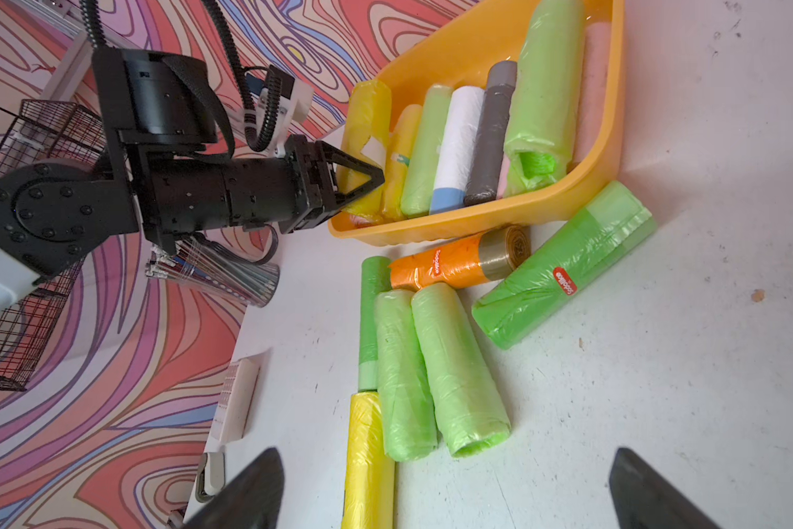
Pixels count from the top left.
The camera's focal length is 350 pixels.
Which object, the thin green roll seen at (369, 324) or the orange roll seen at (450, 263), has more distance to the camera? The thin green roll.
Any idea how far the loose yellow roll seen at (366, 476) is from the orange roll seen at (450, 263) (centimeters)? 20.0cm.
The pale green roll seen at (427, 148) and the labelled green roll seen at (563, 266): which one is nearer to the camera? The labelled green roll.
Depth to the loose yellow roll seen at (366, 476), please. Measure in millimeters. 328mm.
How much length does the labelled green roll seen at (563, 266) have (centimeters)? 14.2cm.
